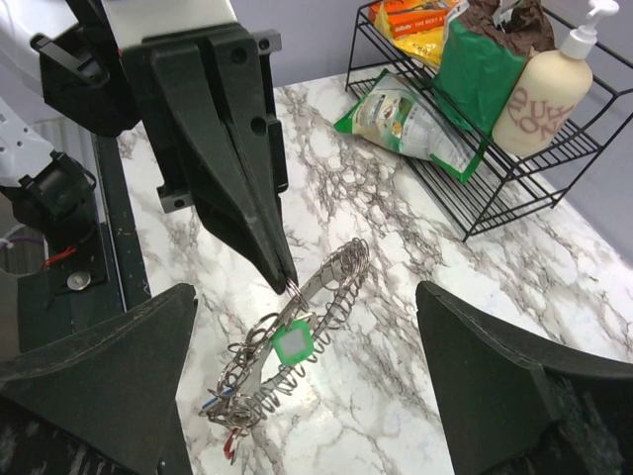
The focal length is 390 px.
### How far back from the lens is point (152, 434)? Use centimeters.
Close to 11.0 centimeters.

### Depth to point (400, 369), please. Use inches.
Depth: 19.7 inches.

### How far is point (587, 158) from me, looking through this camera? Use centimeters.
Close to 62.1 centimeters.

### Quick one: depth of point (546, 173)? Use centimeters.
That's 71.0 centimeters.

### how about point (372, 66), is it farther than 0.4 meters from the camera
yes

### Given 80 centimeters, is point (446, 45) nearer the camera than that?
yes

